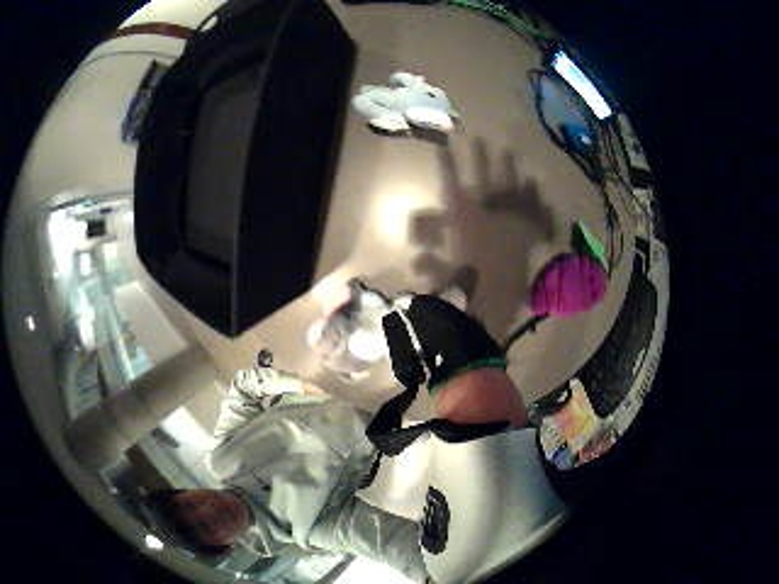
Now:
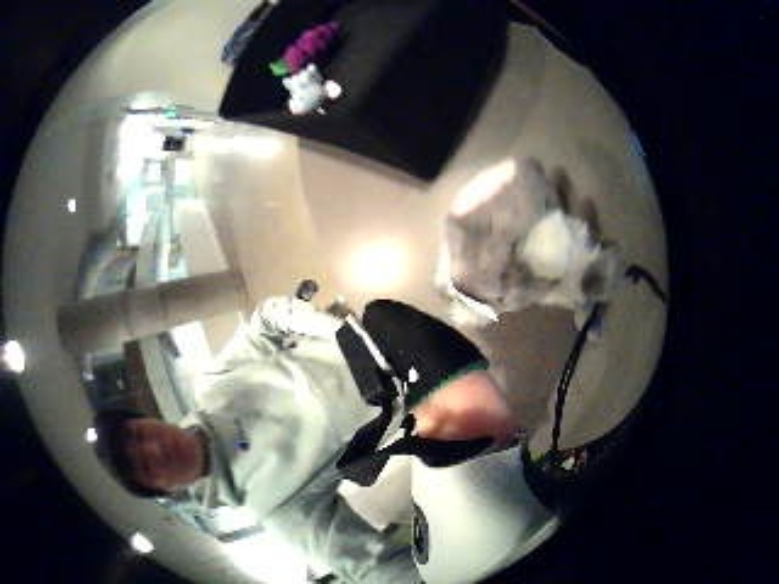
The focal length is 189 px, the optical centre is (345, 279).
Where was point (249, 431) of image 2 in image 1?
[267, 475]
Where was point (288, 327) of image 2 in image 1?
[263, 392]
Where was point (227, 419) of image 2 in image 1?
[245, 477]
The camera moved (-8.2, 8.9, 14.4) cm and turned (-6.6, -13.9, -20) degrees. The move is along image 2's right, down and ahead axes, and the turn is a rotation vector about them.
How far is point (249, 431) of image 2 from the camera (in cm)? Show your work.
In image 1: (267, 475)
Lens distortion: too large to triangulate
Depth: about 26.7 cm
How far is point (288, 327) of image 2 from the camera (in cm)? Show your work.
In image 1: (263, 392)
Lens distortion: too large to triangulate
Depth: about 45.2 cm
